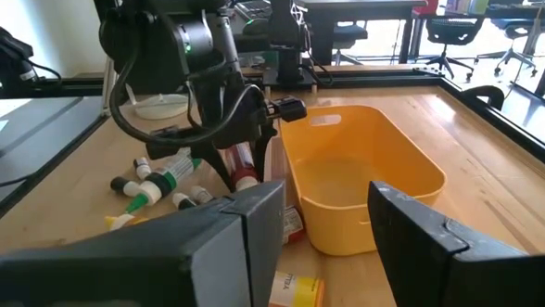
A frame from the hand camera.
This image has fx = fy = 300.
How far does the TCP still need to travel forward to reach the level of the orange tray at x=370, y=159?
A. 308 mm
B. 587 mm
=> A
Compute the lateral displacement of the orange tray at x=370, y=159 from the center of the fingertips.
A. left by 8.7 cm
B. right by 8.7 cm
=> B
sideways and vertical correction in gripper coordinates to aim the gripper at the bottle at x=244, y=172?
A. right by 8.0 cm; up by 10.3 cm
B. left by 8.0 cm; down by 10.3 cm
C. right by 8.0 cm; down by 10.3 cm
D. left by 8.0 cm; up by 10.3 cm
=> B
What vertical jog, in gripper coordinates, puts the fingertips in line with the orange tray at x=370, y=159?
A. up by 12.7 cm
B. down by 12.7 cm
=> B
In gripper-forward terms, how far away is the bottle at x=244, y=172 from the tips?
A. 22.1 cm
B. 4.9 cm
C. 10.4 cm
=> A
